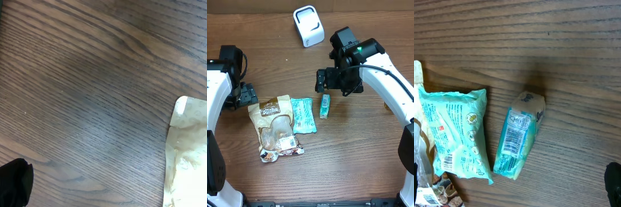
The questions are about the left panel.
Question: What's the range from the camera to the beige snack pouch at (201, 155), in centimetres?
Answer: 15.9 cm.

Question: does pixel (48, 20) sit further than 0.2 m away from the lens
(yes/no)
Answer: No.

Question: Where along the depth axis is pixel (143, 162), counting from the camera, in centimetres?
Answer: 18.5 cm.

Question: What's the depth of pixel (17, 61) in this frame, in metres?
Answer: 0.186 m.

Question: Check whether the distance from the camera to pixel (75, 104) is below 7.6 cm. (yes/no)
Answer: No.

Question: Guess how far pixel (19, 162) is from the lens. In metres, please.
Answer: 0.089 m.

